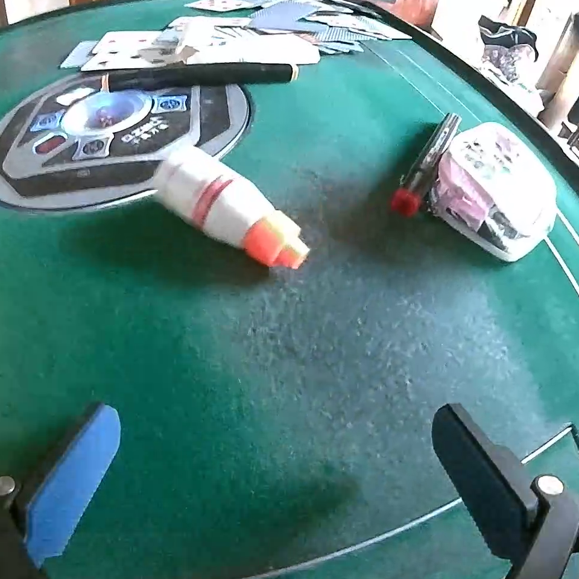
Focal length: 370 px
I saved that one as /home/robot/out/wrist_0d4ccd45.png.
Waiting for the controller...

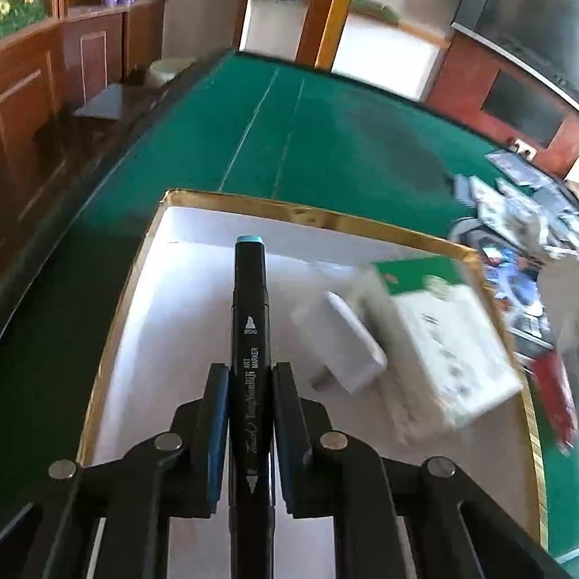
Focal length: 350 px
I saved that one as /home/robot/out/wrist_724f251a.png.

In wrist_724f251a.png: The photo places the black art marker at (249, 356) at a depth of 119 mm.
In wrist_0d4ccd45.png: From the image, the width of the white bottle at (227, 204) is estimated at 28 mm.
